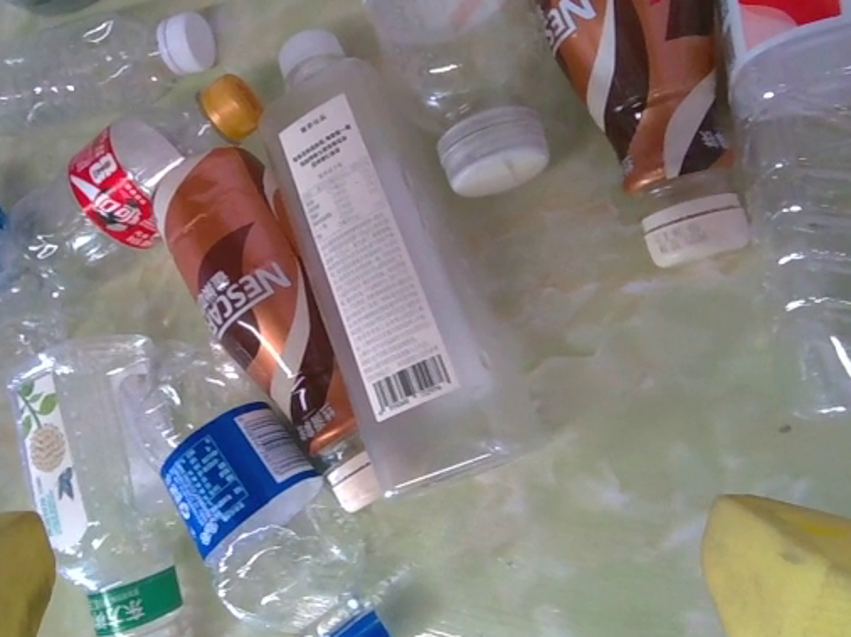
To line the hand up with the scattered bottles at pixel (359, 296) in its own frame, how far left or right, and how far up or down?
left 0.1 inches, down 1.3 inches

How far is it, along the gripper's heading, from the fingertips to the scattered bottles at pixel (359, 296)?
5.8 inches

